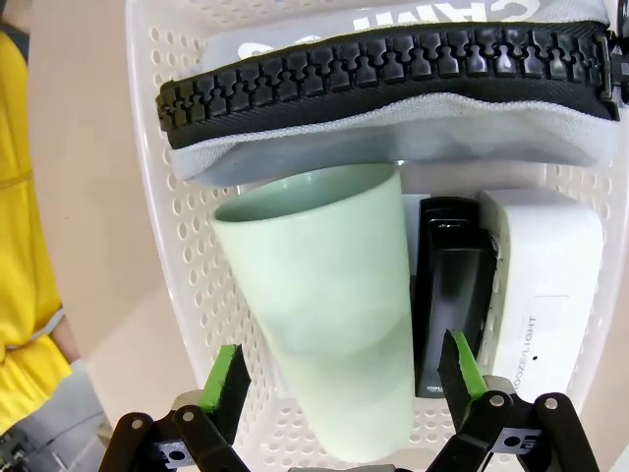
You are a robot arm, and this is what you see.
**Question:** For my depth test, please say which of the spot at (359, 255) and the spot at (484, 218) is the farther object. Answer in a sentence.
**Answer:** Between the spot at (359, 255) and the spot at (484, 218), the object deeper in the scene is the spot at (484, 218).

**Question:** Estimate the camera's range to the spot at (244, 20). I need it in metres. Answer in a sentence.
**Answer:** From where the picture was taken, the spot at (244, 20) is about 0.180 m away.

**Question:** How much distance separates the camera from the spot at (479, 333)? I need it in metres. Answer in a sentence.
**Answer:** The camera depth at the spot at (479, 333) is 0.162 m.

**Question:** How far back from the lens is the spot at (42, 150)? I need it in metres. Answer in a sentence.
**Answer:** Looking through the camera, the spot at (42, 150) is about 0.247 m away.

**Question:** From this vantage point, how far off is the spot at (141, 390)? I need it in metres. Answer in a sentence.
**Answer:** The spot at (141, 390) lies at roughly 0.312 m from the camera.

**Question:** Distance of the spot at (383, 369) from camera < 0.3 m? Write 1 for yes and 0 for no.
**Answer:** 1

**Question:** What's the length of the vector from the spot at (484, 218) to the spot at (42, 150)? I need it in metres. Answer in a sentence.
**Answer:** The real-world distance between the spot at (484, 218) and the spot at (42, 150) is approximately 0.347 m.

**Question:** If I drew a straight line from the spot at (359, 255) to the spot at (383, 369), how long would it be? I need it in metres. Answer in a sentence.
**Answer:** distance from the spot at (359, 255) to the spot at (383, 369) is roughly 0.064 m

